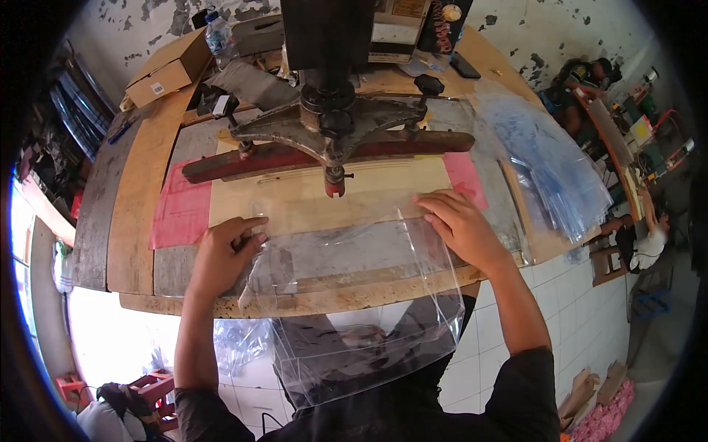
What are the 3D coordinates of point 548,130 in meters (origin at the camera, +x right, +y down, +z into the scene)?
(0.599, -0.283, 0.492)

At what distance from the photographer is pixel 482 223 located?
0.31m

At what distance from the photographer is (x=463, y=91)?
0.51 meters

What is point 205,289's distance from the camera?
0.804 ft

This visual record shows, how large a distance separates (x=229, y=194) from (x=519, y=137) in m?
0.68

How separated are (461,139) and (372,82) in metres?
0.28

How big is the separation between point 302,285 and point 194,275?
0.529 ft

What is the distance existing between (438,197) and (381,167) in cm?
12.2

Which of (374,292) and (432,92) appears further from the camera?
(374,292)

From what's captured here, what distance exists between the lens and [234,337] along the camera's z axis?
95.7 cm

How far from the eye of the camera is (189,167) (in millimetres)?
272

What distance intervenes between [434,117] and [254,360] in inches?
52.36

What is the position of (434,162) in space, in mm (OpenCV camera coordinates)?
(144, -109, 414)

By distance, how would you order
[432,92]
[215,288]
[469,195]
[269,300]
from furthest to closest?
[469,195] → [269,300] → [215,288] → [432,92]

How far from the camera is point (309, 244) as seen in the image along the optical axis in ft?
1.11

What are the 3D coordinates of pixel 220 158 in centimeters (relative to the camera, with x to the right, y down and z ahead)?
(-20.4, -8.9, 27.9)

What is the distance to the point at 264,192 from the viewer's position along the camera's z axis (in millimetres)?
360

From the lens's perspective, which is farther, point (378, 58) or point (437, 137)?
point (378, 58)

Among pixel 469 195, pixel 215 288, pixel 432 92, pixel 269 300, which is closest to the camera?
pixel 432 92

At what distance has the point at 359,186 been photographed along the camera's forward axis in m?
0.38

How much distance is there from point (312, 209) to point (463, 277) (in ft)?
0.91

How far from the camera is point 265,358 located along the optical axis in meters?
0.96

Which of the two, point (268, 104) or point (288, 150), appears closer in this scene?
point (268, 104)
